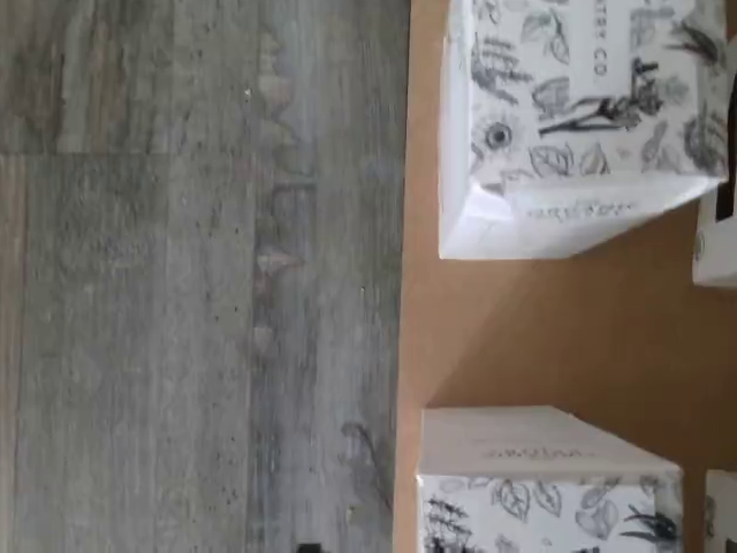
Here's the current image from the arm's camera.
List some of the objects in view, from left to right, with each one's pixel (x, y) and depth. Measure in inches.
white floral box: [522, 479]; 6.6 in
white floral box: [567, 127]; 6.8 in
brown cardboard sheet: [617, 335]; 13.8 in

